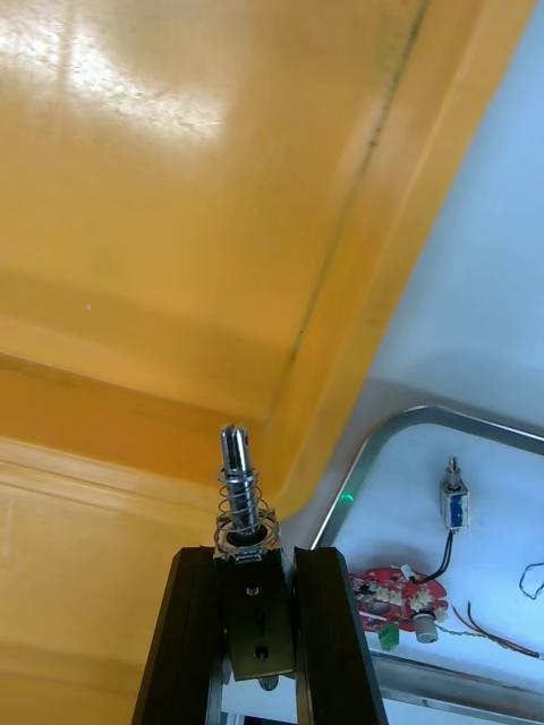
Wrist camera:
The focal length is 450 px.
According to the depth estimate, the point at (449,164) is 16.5 cm from the camera.
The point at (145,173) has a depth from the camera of 22.8 cm.
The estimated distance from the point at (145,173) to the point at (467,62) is 15.1 cm.
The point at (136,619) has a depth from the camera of 35.4 cm.
